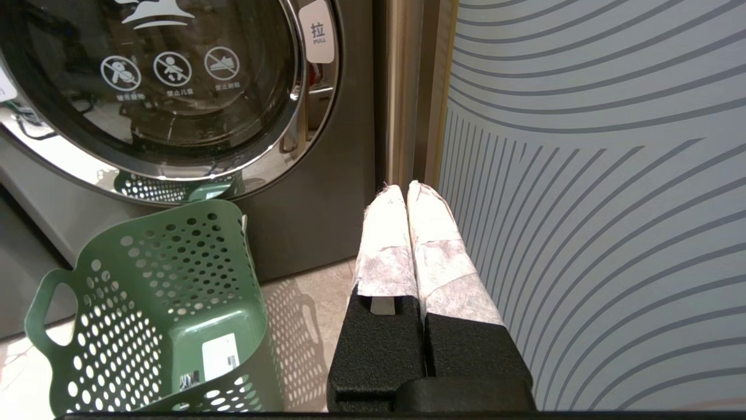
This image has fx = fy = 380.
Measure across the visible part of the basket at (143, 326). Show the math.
Real span: about 43.1 cm
Opposite edges: (39, 349), (263, 301)
Apparent span = sqrt((263 - 39)^2 + (349 - 301)^2) = 229 px
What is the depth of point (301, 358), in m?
0.807
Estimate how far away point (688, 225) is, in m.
0.178
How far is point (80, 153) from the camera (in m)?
0.620
